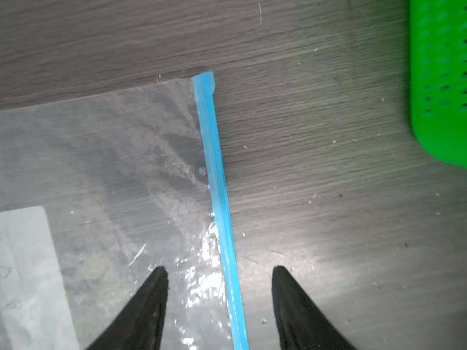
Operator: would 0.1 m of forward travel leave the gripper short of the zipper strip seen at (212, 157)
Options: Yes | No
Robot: No
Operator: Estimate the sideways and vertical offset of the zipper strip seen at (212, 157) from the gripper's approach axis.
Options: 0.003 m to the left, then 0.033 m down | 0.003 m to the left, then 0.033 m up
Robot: 0.003 m to the left, then 0.033 m up
